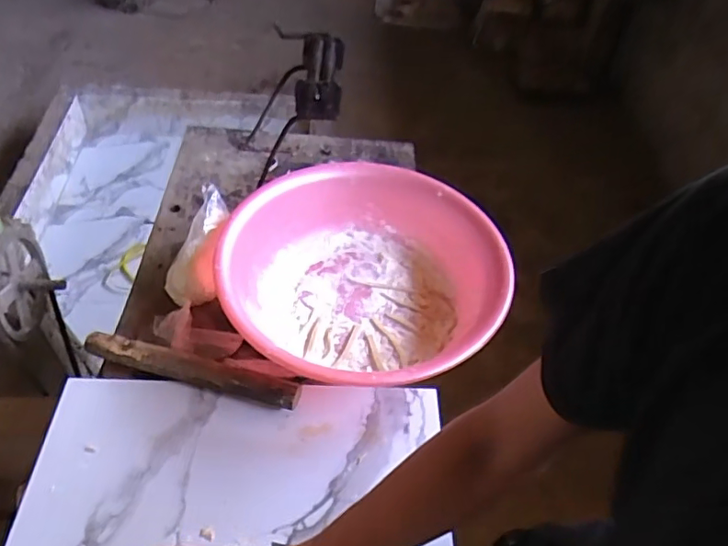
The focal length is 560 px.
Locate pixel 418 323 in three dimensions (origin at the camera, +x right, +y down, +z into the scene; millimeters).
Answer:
(85, 78, 878)

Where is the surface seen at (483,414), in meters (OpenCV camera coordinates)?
(0.096, 0.113, 0.452)

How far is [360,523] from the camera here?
0.501 meters

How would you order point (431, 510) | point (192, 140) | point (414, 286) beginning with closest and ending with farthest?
point (431, 510) < point (414, 286) < point (192, 140)

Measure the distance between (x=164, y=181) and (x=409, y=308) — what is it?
180.3 centimetres

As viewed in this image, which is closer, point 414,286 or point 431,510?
point 431,510

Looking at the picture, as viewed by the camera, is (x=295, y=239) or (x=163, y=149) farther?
(x=163, y=149)

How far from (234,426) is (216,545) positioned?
0.471 feet

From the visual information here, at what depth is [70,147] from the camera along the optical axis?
231.8 centimetres

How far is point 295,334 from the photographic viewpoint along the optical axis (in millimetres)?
841

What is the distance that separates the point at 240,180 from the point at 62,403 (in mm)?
532

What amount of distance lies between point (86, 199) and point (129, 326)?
1.612 m

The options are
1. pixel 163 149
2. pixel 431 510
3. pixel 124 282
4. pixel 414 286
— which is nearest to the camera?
pixel 431 510

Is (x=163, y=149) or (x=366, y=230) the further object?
(x=163, y=149)

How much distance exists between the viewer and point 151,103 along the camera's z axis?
2.376 m

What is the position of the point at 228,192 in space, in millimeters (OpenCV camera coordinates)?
(-258, -153, 1070)

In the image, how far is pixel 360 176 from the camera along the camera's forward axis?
3.156ft

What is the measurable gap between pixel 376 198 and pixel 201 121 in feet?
5.705

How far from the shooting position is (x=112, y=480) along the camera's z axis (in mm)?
671

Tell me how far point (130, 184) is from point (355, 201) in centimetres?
171.1

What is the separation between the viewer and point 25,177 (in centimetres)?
202.7

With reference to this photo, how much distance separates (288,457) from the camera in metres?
0.706

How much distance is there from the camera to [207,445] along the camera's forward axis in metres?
0.705
